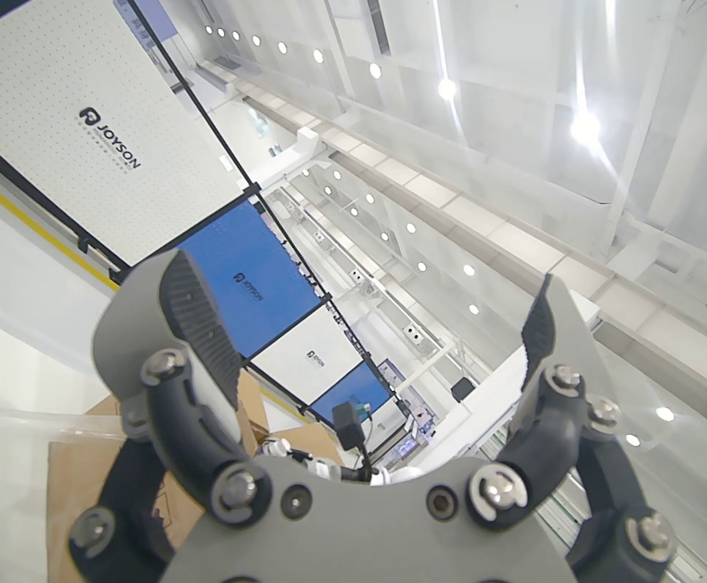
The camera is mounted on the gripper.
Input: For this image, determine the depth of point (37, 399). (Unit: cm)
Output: Approx. 47.9 cm
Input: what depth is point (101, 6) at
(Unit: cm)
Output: Approx. 155.3 cm
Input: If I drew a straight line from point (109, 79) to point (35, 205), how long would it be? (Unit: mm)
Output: Approx. 863 mm
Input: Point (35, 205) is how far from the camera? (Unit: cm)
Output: Approx. 197.2 cm
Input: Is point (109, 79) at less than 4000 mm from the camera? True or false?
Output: True
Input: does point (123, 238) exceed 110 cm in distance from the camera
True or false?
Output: True
